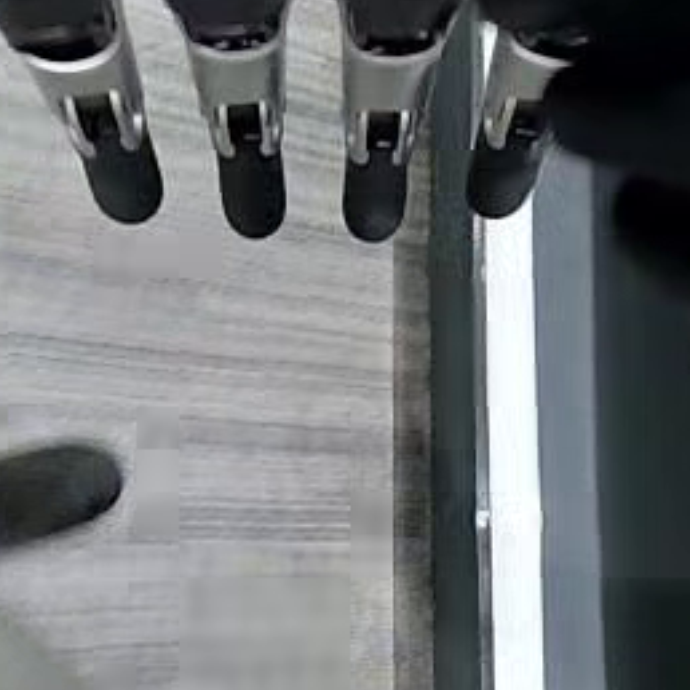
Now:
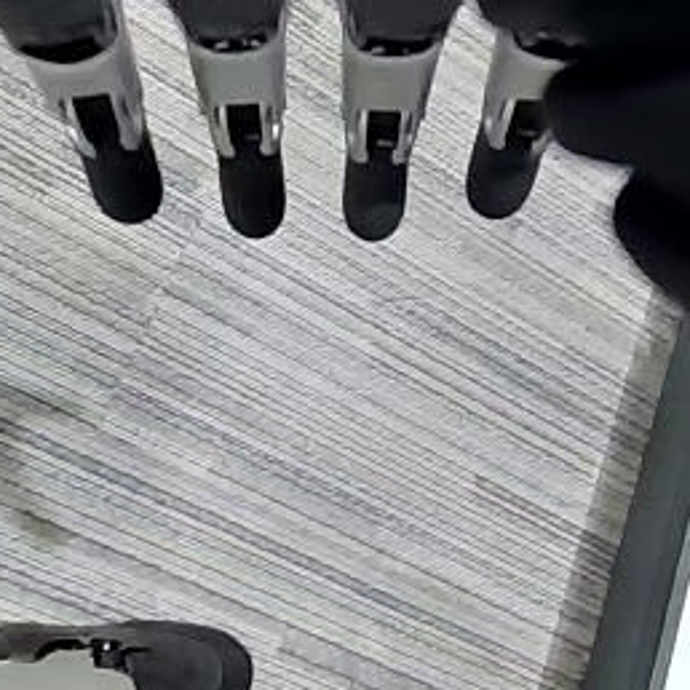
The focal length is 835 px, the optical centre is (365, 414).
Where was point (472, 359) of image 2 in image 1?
hidden
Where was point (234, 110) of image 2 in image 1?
on the gripper
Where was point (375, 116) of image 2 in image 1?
on the gripper
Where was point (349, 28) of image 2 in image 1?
on the gripper
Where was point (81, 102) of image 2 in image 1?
on the gripper
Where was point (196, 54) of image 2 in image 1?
on the gripper
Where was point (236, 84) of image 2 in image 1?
on the gripper
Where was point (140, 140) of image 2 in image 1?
on the gripper
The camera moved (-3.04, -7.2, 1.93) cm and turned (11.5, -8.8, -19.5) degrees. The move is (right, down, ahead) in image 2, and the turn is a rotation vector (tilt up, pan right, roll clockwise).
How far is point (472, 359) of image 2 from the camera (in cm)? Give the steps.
In image 1: hidden, so can't triangulate
Depth by eye ≈ 74.5 cm
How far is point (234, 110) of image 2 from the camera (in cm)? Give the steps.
In image 1: it moves with the camera, so can't triangulate
Depth by eye ≈ 17.0 cm
